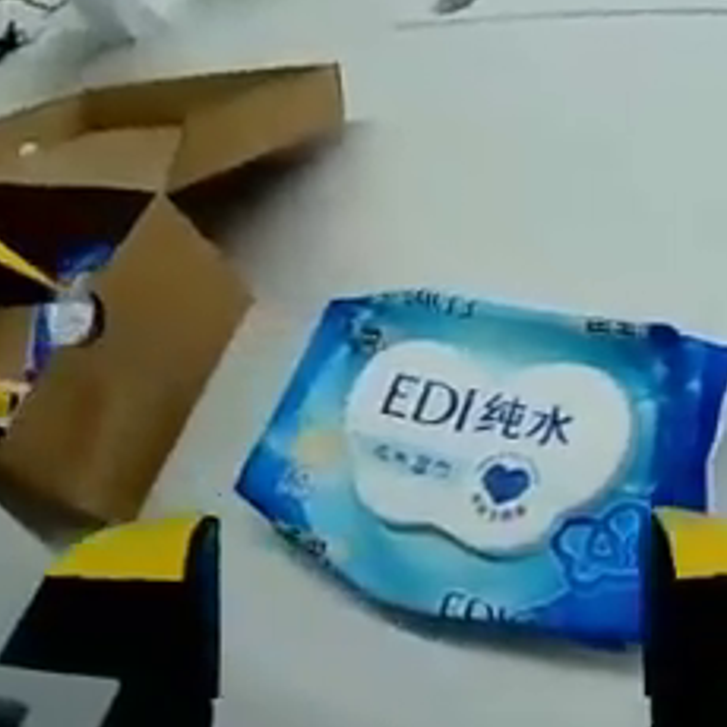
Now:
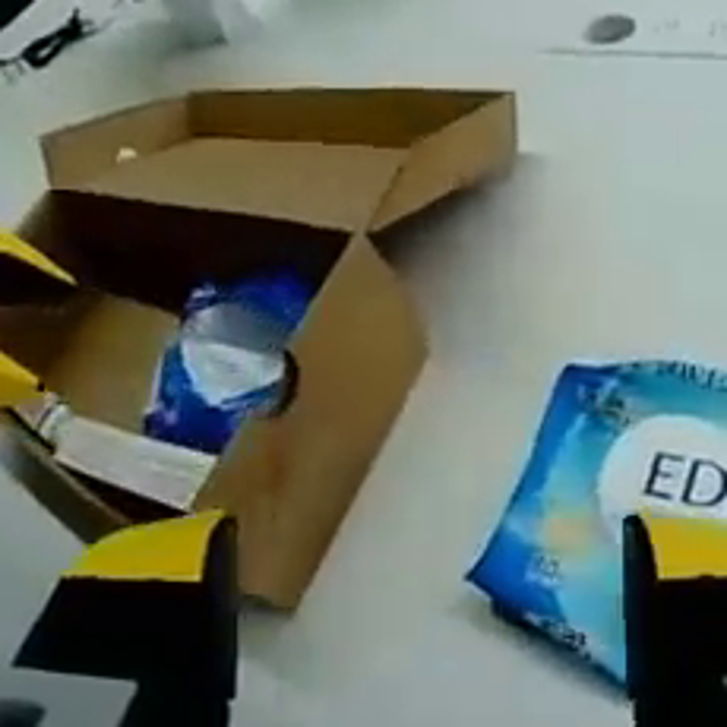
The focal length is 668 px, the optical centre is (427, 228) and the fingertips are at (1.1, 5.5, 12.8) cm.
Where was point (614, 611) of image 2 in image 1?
[352, 521]
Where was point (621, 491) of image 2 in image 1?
[364, 410]
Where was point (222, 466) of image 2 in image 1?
[36, 387]
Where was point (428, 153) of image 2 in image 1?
[216, 121]
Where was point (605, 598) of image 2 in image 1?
[343, 508]
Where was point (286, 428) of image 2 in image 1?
[95, 361]
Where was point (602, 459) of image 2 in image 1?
[353, 382]
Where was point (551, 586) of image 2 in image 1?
[300, 496]
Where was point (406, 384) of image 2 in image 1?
[230, 326]
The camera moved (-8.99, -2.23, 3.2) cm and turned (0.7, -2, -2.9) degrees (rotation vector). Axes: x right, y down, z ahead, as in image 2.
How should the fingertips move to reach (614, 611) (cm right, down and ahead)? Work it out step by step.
Same point in image 1: (352, 521)
Lens distortion: too large to triangulate
Depth by eye ≈ 19.4 cm
Right of the camera ≈ 6.4 cm
Down from the camera ≈ 13.1 cm
From the fingertips = (right, down, depth) - fingertips = (6.4, 13.1, 19.4) - (1.1, 5.5, 12.8) = (5.3, 7.6, 6.6) cm
Would the fingertips close on that exact spot? no
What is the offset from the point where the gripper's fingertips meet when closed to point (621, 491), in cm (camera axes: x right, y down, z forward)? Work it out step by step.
Same point in image 1: (364, 410)
Lens distortion: too large to triangulate
Depth by eye ≈ 22.1 cm
Right of the camera ≈ 7.0 cm
Down from the camera ≈ 9.5 cm
From the fingertips = (right, down, depth) - fingertips = (7.0, 9.5, 22.1) - (1.1, 5.5, 12.8) = (5.9, 4.0, 9.3) cm
Would the fingertips close on that exact spot? no
